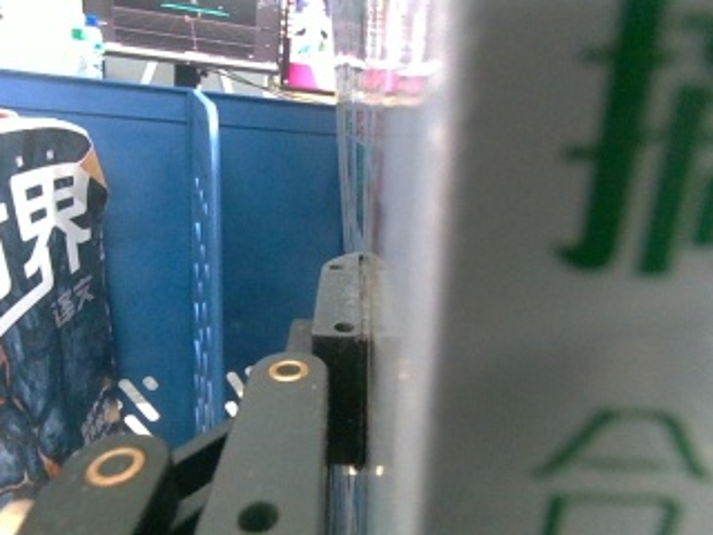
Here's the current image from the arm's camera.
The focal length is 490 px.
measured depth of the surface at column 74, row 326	17.9 cm
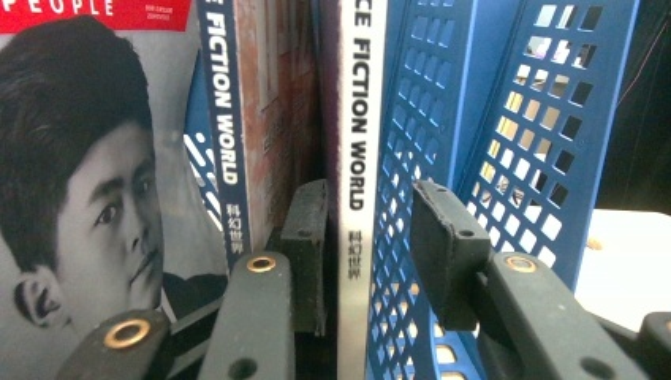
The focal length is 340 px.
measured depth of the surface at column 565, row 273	18.9 cm
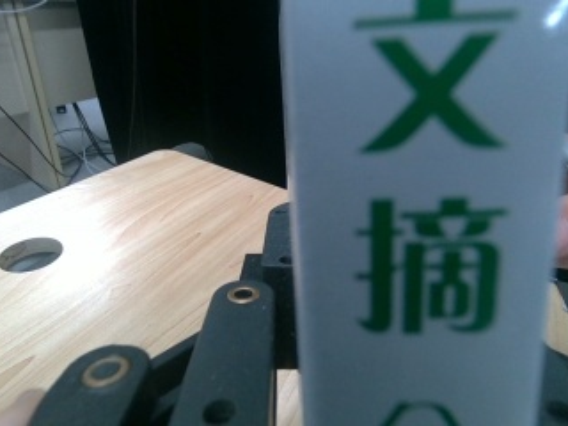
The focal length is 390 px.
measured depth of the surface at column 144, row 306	31.0 cm
